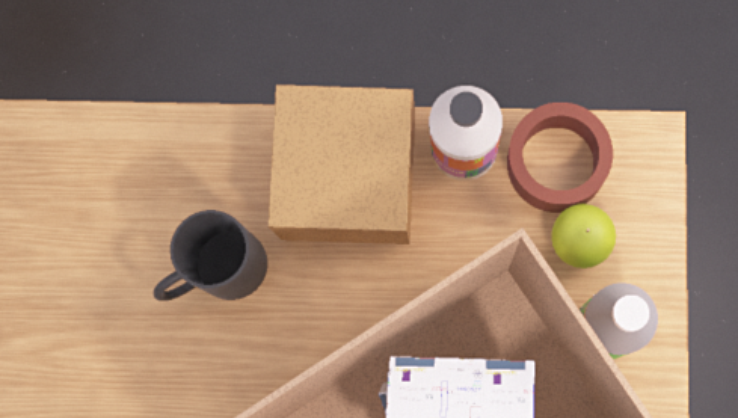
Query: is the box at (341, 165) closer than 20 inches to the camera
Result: nope
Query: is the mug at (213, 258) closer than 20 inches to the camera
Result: nope
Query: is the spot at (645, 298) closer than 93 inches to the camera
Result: yep
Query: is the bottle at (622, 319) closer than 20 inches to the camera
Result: nope
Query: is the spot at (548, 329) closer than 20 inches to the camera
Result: nope
